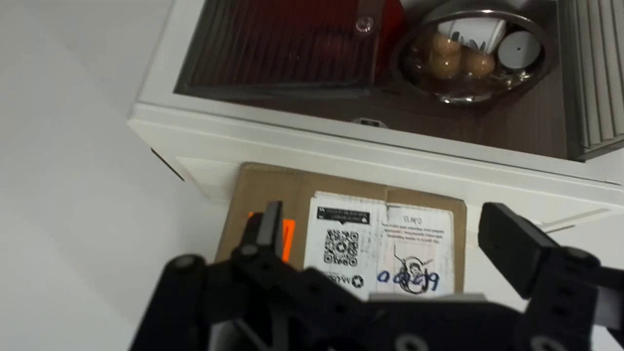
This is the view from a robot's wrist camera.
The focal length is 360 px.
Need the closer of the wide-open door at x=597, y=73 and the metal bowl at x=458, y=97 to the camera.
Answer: wide-open door
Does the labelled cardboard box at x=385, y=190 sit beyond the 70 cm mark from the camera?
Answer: nope
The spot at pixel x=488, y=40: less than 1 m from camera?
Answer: yep
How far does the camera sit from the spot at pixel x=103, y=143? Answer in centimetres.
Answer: 68
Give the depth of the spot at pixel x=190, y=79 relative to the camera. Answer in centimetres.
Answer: 35
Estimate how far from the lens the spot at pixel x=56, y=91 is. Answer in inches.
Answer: 27
